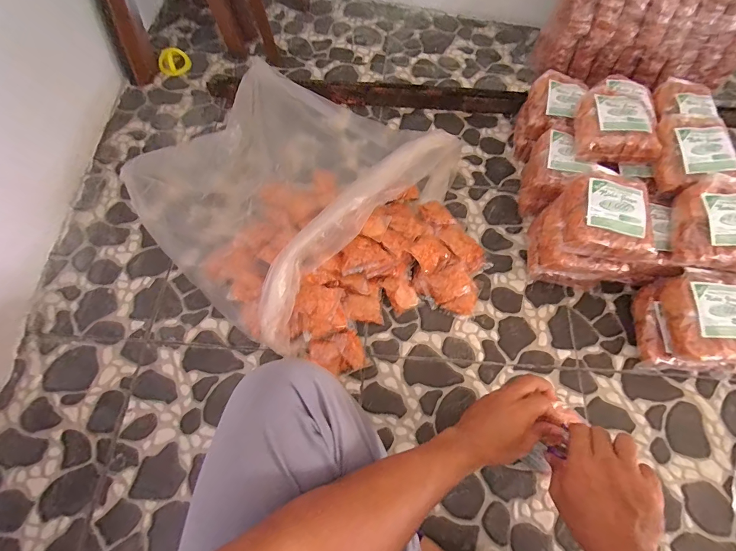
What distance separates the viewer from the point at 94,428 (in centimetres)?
58.4

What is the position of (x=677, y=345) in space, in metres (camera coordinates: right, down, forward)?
(0.512, 0.116, 0.586)

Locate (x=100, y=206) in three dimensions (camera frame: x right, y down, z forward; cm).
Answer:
(-57.0, -14.8, 75.7)

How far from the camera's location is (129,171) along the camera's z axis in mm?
718

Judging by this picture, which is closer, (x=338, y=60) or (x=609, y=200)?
(x=609, y=200)

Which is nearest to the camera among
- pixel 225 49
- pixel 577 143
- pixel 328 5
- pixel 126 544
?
pixel 126 544

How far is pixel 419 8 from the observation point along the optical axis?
3.525ft

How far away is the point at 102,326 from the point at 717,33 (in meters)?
1.450

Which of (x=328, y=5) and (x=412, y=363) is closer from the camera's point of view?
(x=412, y=363)

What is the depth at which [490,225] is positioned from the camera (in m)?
0.778

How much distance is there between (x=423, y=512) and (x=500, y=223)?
59.9 centimetres

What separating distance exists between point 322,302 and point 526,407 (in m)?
0.346

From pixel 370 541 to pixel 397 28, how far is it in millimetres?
1198

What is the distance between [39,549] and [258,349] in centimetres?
40.1

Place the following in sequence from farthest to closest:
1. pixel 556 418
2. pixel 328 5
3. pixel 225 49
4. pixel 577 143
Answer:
pixel 328 5 → pixel 225 49 → pixel 577 143 → pixel 556 418

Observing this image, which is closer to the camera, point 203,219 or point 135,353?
point 135,353

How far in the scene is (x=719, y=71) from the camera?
2.833 feet

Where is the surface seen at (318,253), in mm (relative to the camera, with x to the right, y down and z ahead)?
(-88, -38, 627)

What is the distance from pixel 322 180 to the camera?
0.780m

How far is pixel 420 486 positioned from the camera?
38.7cm

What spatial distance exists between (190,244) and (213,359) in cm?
24.5

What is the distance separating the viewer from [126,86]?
865 millimetres

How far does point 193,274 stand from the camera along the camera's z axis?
690mm
